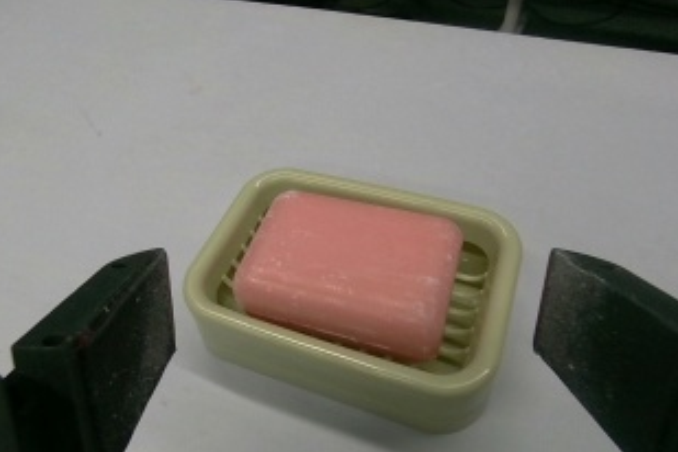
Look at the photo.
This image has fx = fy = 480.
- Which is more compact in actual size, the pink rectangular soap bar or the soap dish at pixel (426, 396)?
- The pink rectangular soap bar
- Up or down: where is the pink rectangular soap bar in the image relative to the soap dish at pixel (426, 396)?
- Up
